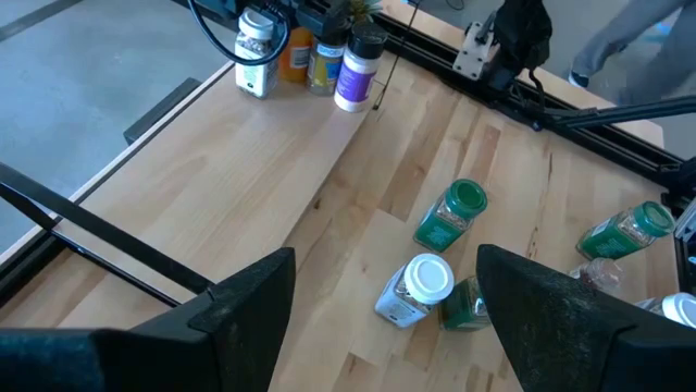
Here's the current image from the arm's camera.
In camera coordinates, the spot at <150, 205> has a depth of 36.5 cm.
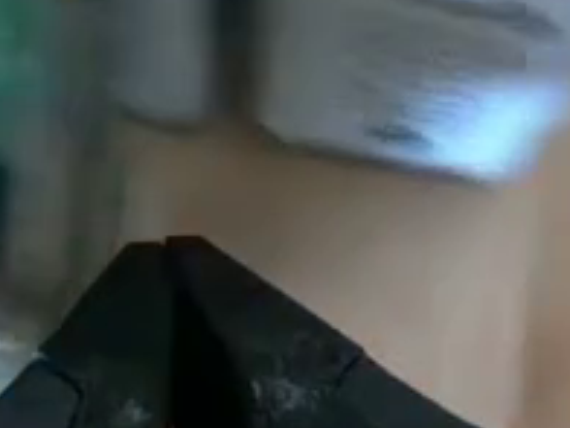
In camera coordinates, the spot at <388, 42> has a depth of 12.4 cm.
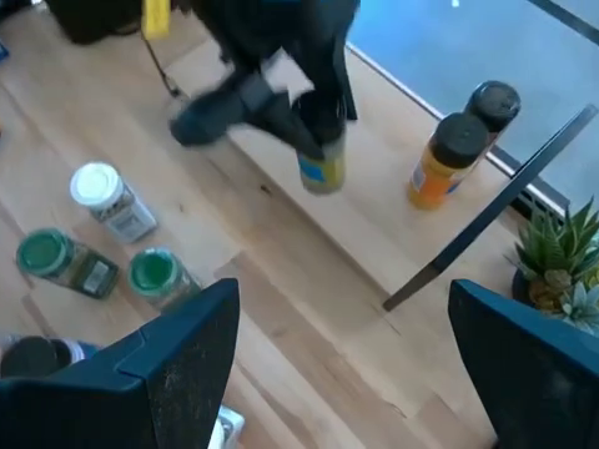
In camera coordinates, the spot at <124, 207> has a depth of 40.6 cm.
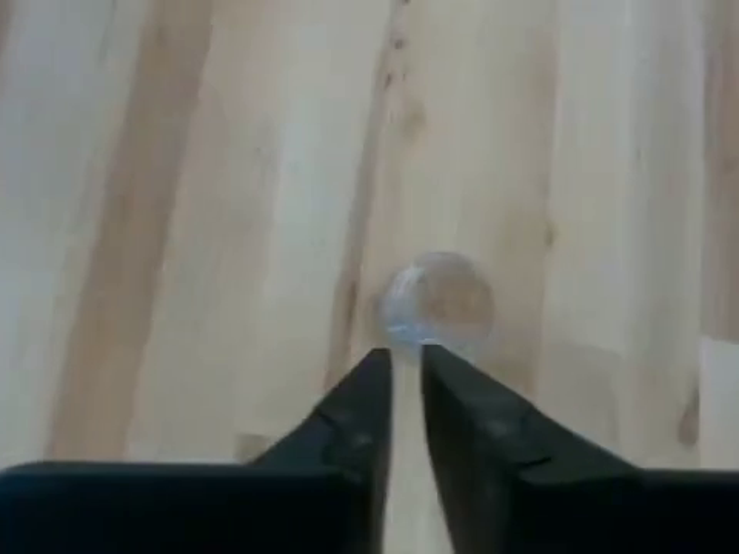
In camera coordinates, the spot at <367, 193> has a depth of 24.0 cm.
